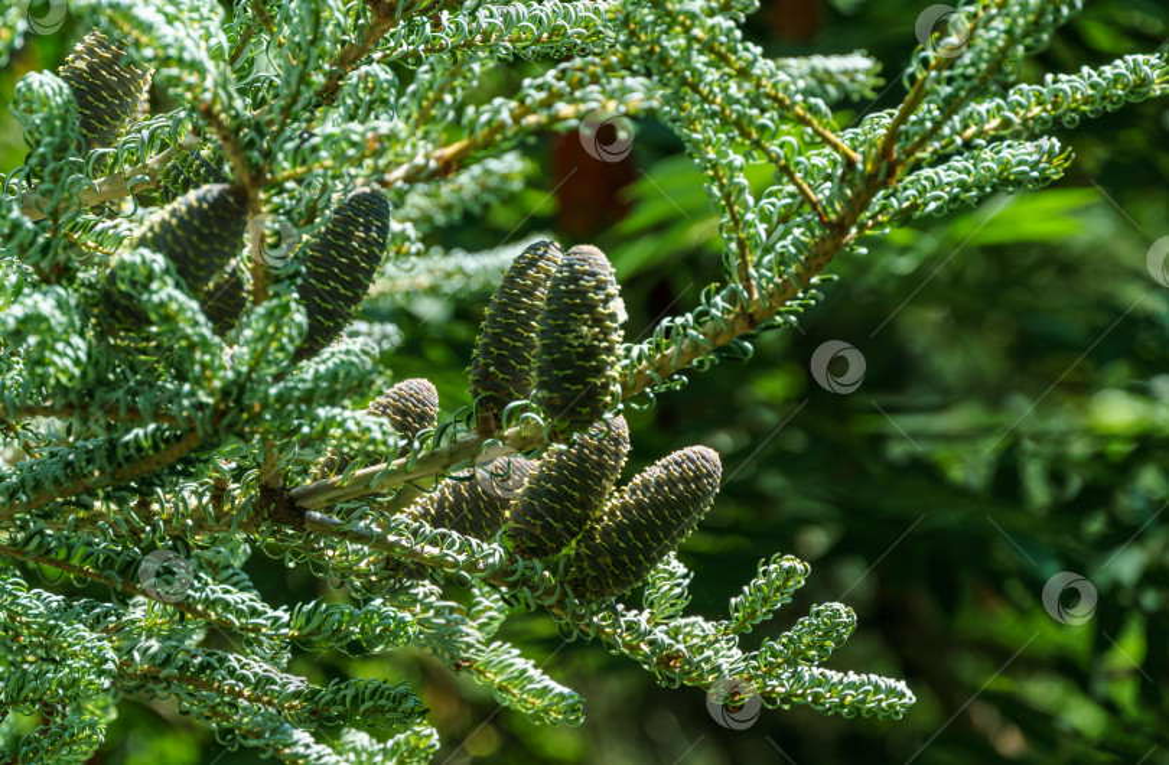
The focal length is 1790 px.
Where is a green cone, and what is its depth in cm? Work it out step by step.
Pixel: (579, 341)
Endpoints: (572, 430), (586, 244)
Apparent size = √((586 − 572)² + (430 − 244)²) = 187 px
Physical size ≈ 5.8 cm
Distance = focal length × physical size ÷ apparent size = 1790 × 5.8 ÷ 187 = 55.5 cm
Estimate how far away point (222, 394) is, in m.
0.525
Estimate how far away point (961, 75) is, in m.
0.568
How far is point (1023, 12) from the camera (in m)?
0.551
